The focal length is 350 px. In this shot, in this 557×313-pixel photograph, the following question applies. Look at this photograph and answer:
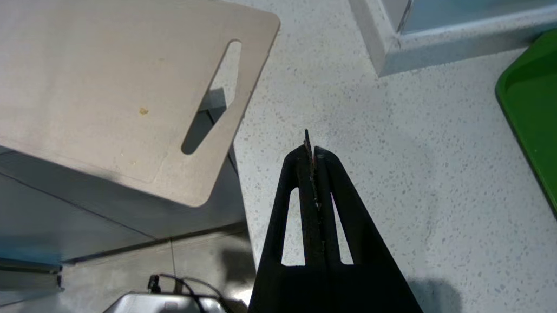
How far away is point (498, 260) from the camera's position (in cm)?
31.6

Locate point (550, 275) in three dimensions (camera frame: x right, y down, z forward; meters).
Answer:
(0.250, 0.109, 0.309)

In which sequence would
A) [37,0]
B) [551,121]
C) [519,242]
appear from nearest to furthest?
[519,242] → [551,121] → [37,0]

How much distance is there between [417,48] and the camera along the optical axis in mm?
362

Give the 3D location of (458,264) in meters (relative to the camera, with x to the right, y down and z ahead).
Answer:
(0.167, 0.101, 0.316)

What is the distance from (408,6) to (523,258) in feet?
0.85

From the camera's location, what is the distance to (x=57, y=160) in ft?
1.18

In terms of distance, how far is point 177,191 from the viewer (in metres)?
0.34

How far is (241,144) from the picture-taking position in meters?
0.37

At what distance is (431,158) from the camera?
35.5 cm

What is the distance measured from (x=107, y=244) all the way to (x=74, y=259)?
0.722 feet

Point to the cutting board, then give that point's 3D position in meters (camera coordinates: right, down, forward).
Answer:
(93, 82), at (-0.209, -0.084, 0.393)

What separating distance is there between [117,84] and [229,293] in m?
0.95

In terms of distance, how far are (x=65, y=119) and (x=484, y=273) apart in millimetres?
452

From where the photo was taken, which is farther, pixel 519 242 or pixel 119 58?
pixel 119 58

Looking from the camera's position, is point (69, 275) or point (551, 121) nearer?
point (551, 121)

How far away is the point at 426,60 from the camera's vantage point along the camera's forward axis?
0.39 m

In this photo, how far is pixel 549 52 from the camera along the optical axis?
0.37 metres
